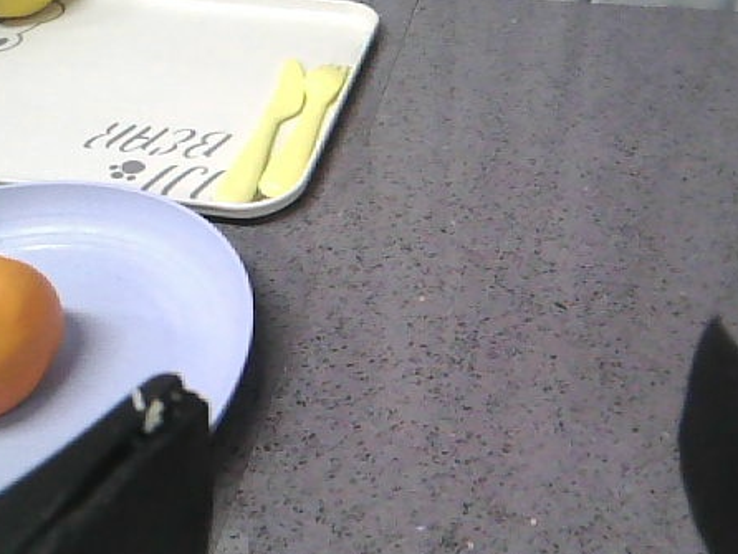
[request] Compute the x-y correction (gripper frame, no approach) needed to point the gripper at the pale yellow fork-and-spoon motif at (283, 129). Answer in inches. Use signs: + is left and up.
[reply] [3.6, -2.5]
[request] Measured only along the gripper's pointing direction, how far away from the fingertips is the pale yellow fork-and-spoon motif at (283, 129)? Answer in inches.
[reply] 15.2
